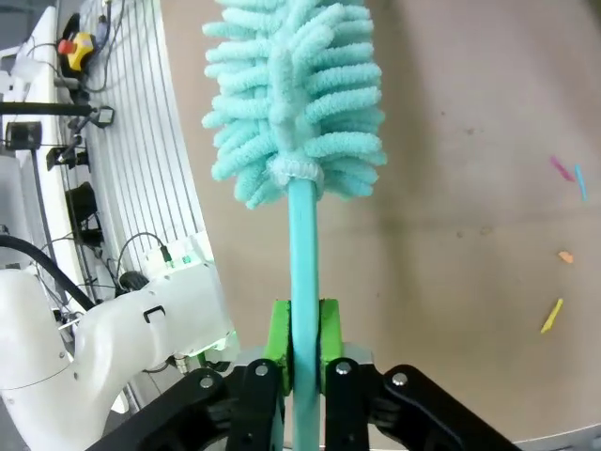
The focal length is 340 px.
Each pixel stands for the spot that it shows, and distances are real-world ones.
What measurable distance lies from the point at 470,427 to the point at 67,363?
0.410 meters

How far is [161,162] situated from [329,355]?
59.2 cm

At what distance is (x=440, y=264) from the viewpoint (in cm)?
26.8

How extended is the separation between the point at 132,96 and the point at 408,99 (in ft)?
1.993

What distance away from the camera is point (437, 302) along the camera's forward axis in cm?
27.3

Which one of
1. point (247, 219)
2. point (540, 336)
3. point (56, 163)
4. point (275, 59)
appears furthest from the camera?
point (56, 163)

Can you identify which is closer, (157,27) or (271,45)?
(271,45)

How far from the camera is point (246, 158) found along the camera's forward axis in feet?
0.412

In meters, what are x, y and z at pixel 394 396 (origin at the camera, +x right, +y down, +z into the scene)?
(0.027, 0.047, 0.087)

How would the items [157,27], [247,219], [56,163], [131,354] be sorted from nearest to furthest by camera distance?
[247,219] → [131,354] → [157,27] → [56,163]

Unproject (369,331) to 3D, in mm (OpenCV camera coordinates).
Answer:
(65, 94, 307)

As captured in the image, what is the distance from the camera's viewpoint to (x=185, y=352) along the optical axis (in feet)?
1.590

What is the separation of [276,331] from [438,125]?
21.5cm

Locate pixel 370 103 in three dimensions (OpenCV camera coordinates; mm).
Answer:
(26, -48, 121)

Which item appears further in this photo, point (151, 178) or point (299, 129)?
point (151, 178)

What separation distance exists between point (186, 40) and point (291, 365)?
0.399 m

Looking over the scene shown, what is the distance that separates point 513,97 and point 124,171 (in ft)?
2.338

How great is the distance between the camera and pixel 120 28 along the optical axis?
63.0 centimetres

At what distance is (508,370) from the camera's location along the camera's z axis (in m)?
0.246

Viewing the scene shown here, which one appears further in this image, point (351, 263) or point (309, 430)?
point (351, 263)

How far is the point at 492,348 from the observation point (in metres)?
0.252

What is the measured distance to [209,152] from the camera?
1.201 feet

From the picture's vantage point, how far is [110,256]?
0.734 metres
